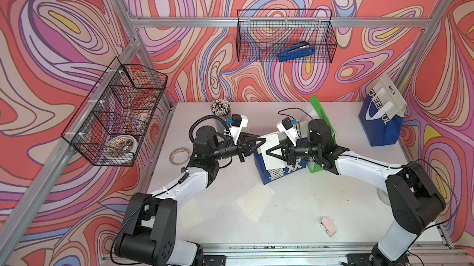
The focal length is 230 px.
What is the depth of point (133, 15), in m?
0.89
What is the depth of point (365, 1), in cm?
87.2
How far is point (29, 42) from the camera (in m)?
0.54
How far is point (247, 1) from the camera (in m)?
0.88
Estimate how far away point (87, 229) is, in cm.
70.3
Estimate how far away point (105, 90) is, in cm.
73.8
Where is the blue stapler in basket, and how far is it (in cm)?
(303, 49), 90.1 cm
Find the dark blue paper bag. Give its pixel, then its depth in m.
(378, 126), 0.958 m
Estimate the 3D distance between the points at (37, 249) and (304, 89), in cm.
110.9
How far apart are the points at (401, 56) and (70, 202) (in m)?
1.35
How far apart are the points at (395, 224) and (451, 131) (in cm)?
50.7
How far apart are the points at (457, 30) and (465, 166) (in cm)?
47.6
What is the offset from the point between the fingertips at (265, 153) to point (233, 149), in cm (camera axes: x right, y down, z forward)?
-10.0, -2.2, -7.2
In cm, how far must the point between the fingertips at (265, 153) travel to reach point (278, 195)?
22.0
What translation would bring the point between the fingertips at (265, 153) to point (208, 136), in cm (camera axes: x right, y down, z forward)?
-16.4, -6.5, -13.8
